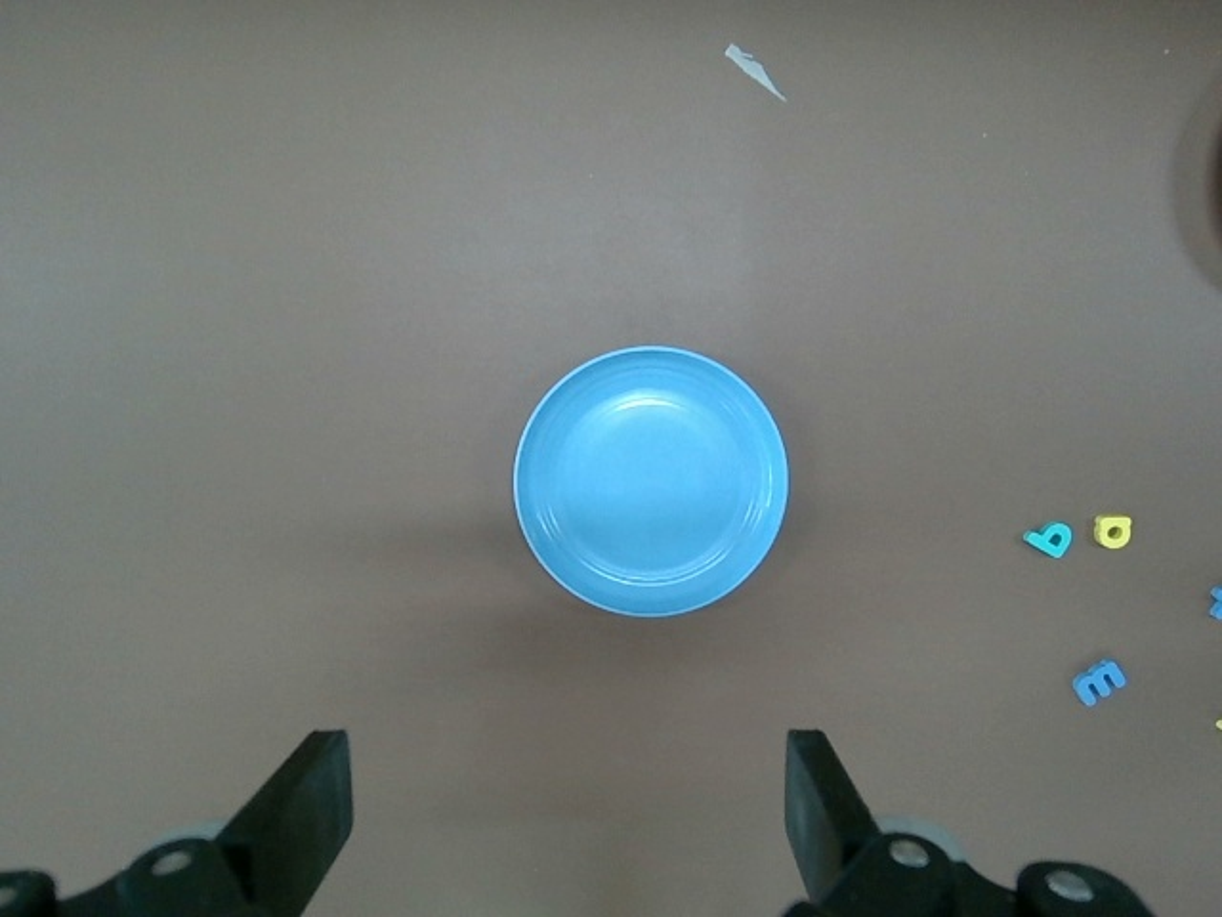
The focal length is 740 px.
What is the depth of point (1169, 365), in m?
0.554
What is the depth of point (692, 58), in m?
0.518
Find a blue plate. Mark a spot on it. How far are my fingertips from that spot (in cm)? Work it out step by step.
Where the fingertips would meet: at (570, 746), depth ≈ 16.4 cm
Blue plate: at (652, 472), depth ≈ 55.0 cm
Ahead = object depth − fingertip depth = 55.0 − 16.4 = 38.6 cm
Right of the fingertips ≈ 3.6 cm
Down from the fingertips ≈ -5.8 cm
Straight-line distance = √(ahead² + right² + down²) = √(38.6² + 3.6² + (-5.8)²) = 39.2 cm
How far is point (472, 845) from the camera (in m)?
0.593
